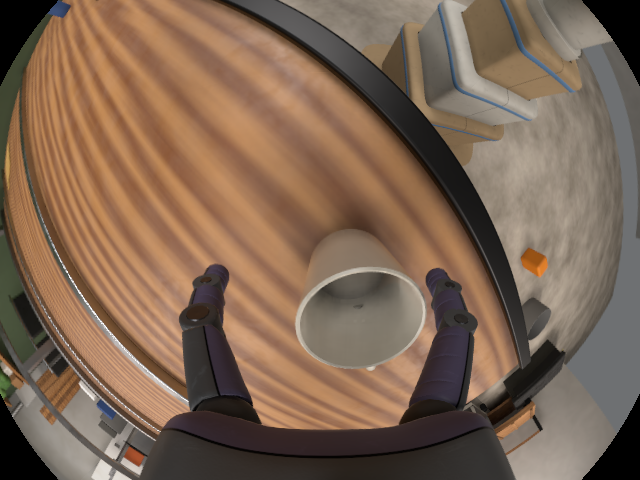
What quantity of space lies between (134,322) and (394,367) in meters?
0.47

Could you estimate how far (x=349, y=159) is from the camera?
0.19 meters

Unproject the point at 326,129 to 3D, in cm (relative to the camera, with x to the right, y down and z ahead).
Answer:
(0.6, -10.5, 18.5)

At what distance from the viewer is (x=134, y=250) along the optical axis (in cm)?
23.1

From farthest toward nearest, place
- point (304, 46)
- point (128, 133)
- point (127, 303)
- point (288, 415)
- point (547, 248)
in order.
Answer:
point (547, 248)
point (288, 415)
point (127, 303)
point (128, 133)
point (304, 46)

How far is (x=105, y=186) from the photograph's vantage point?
0.20 m

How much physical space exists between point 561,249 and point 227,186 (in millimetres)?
2371

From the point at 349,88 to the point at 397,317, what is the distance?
218 mm

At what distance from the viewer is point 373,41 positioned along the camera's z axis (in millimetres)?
716

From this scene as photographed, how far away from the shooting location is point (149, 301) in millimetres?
258

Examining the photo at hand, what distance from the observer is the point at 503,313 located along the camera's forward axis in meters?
0.24

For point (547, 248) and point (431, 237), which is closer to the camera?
point (431, 237)

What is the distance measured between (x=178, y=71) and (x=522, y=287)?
208.1cm

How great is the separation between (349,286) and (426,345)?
169 millimetres

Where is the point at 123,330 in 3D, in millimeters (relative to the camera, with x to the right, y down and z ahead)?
(-424, 195, 292)

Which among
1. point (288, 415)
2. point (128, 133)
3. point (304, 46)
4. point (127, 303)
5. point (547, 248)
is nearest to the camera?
point (304, 46)

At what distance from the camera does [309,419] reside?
34.0cm

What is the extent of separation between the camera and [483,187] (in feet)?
3.02

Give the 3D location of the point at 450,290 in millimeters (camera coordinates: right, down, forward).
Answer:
(71, 27, 99)

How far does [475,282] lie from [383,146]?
0.21m

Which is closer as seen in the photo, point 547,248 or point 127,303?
point 127,303

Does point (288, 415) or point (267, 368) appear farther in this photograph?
point (288, 415)

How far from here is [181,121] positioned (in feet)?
0.59
